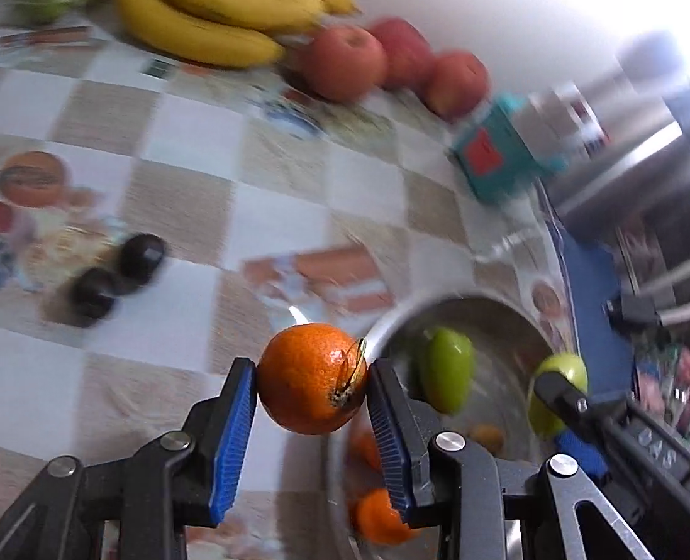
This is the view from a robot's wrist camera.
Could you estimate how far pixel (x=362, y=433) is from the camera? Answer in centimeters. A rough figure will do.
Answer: ~21 cm.
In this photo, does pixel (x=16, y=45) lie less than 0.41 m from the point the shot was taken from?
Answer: Yes.
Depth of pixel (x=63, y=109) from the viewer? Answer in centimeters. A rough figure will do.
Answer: ~19 cm.
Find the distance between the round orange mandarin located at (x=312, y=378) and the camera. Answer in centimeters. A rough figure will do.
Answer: ~10 cm.
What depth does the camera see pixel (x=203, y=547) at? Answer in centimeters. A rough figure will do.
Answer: ~15 cm.
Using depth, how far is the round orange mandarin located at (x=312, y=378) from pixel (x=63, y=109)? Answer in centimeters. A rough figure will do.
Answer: ~24 cm.
